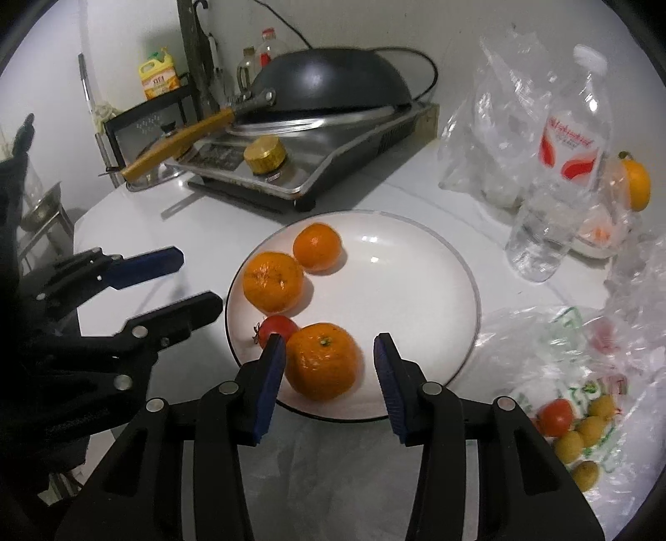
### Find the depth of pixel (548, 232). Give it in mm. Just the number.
158

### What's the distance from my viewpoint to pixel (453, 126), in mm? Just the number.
247

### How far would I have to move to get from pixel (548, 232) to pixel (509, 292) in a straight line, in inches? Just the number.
2.6

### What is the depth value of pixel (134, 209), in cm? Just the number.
38.2

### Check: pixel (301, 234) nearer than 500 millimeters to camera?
Yes

